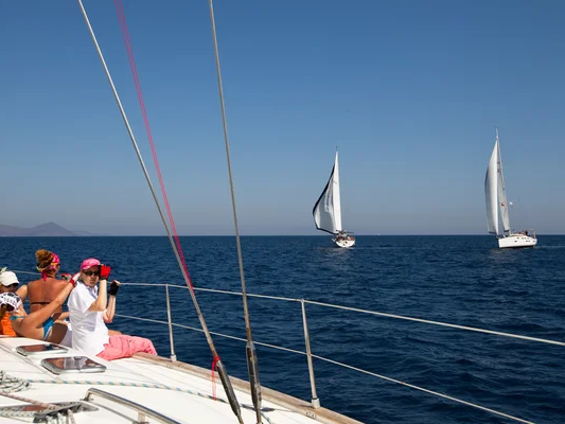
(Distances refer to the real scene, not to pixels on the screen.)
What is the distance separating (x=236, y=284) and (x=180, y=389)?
21.3 meters

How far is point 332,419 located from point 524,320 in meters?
12.8

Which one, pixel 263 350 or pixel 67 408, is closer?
pixel 67 408

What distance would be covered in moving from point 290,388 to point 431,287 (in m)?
15.7

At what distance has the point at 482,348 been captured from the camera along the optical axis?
34.4 ft

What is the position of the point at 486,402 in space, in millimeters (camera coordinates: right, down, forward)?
(2886, 2700, 7228)

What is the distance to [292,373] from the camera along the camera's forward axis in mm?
8435

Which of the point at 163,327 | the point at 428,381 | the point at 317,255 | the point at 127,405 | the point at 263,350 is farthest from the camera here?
the point at 317,255

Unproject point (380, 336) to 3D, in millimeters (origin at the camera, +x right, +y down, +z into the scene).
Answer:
(2161, 2761, 11326)

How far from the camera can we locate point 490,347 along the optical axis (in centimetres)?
1059

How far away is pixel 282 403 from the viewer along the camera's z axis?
136 inches

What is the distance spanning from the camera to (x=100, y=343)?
431 cm

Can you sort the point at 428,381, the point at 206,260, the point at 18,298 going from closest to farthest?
the point at 18,298
the point at 428,381
the point at 206,260

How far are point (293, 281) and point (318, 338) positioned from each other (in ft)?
49.1

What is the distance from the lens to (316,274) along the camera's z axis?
104 ft

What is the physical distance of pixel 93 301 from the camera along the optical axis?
415cm

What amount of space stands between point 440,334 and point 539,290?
12.2m

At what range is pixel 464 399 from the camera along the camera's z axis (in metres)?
7.37

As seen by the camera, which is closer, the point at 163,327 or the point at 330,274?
the point at 163,327

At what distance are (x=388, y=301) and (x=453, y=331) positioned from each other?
5728 mm

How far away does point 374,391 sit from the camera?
7623mm

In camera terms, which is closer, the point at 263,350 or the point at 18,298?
the point at 18,298

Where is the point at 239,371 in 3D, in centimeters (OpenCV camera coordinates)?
(-73, 267, 859)
